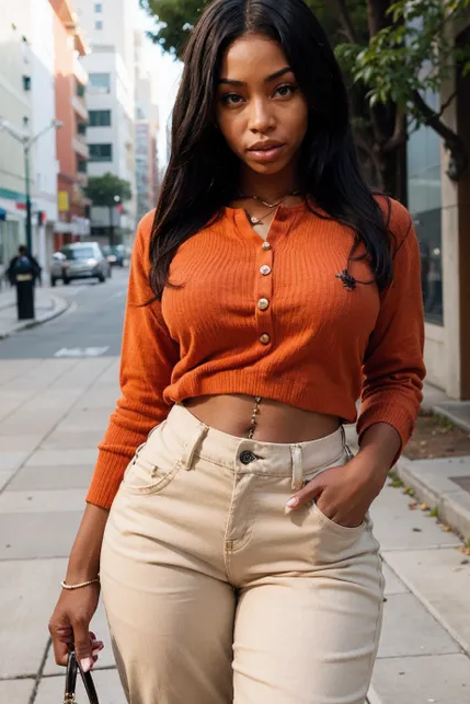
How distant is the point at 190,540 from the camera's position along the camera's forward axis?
6.08 feet

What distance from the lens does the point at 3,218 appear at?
4100 centimetres

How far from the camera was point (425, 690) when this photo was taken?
358 centimetres

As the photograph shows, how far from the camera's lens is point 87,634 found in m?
2.05

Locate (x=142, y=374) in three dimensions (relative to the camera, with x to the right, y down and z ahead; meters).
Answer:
(-0.19, 0.05, 2.12)

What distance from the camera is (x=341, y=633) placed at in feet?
5.70

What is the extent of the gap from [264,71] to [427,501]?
4724 mm

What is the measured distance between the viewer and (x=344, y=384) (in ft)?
6.34

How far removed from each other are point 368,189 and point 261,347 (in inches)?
17.0

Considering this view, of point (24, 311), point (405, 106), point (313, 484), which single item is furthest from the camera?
point (24, 311)

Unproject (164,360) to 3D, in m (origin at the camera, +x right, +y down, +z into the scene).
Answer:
(-0.15, 0.02, 2.12)

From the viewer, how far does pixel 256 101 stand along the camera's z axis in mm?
1954

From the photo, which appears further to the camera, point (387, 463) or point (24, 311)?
point (24, 311)

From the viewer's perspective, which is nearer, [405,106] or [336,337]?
[336,337]

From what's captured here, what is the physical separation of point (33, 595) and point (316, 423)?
10.7 feet

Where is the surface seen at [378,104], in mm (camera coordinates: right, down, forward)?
(1298, -2238, 9250)

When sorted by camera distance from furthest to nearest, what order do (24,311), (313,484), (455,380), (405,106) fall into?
(24,311)
(455,380)
(405,106)
(313,484)

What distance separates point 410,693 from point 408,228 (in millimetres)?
2110

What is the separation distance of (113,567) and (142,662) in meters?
0.18

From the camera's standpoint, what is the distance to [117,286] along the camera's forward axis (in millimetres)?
42596

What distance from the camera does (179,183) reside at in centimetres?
214

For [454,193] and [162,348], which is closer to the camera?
[162,348]

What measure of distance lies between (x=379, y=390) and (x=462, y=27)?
26.2ft
